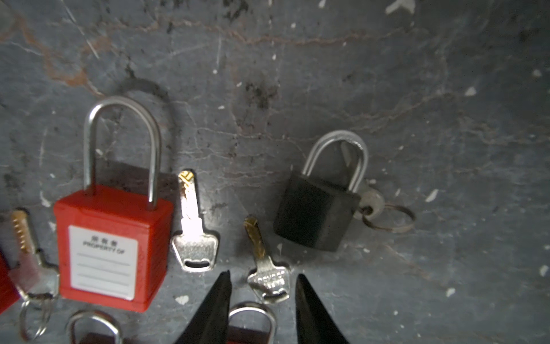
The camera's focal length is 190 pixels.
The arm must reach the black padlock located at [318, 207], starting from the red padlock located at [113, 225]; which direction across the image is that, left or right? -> right
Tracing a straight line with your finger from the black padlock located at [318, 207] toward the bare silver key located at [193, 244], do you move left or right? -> left
